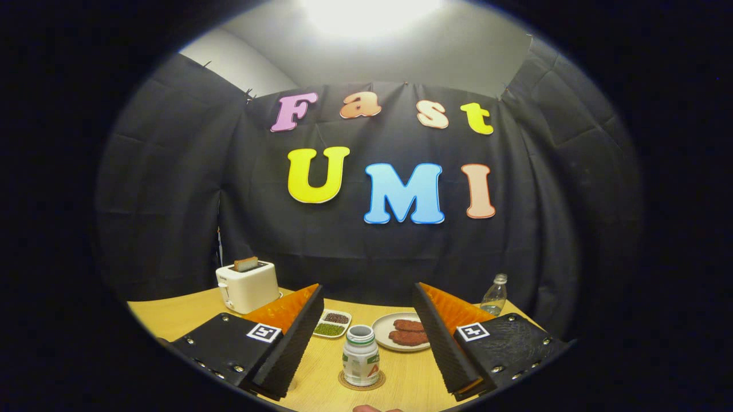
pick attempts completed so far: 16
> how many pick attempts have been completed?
16 pick attempts have been completed so far.
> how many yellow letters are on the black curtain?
two
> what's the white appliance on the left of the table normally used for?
it's used for toasting slices of bread.
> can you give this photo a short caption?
gripper facing a table of breakfast things
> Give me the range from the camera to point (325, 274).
Its depth is about 0.727m.
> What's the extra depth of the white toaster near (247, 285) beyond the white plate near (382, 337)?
It's 0.082m farther away.
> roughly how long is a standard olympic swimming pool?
50 metres
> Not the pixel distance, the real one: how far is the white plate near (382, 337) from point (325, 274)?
0.439m or so.
